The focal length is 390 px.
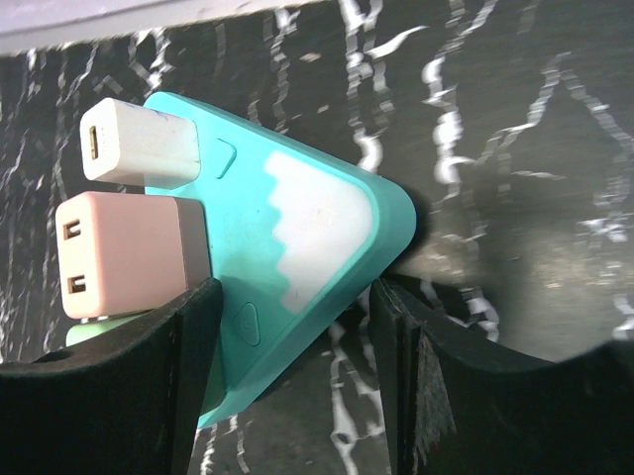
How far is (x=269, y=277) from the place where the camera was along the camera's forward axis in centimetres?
13.5

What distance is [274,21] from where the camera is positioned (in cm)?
18.9

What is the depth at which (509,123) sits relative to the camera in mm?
148

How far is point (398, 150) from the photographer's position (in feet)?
0.540

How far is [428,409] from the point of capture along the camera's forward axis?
0.255 ft

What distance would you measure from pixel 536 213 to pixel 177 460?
0.142m

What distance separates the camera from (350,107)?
0.173m

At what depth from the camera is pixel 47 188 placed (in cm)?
25.2

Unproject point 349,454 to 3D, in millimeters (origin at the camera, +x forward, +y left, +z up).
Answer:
(171, -14, -94)

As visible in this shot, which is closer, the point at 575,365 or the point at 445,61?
the point at 575,365

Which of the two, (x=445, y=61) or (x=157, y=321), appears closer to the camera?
(x=157, y=321)

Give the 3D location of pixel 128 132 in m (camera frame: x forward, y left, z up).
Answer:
(0.131, 0.064, 0.037)

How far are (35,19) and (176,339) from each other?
0.904 feet

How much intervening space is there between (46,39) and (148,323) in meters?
0.260

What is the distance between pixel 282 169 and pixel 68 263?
76 millimetres

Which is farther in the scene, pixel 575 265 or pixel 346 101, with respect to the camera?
pixel 346 101

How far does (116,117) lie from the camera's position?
0.425 feet
